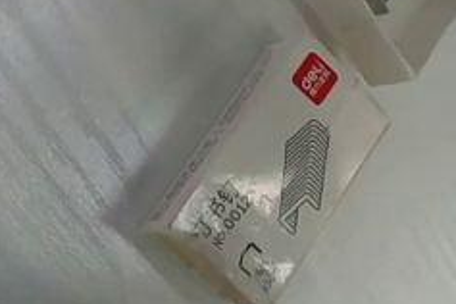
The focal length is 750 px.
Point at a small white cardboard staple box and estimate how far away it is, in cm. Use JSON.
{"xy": [260, 187], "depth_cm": 15.1}
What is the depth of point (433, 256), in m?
0.207
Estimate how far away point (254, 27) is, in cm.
16.4
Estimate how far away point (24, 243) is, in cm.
14.1
